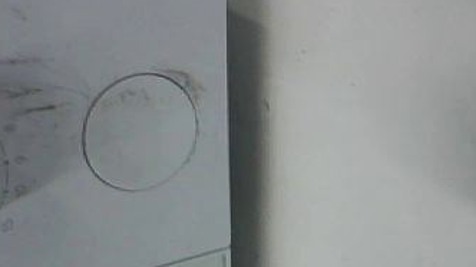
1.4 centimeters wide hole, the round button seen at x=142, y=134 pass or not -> no
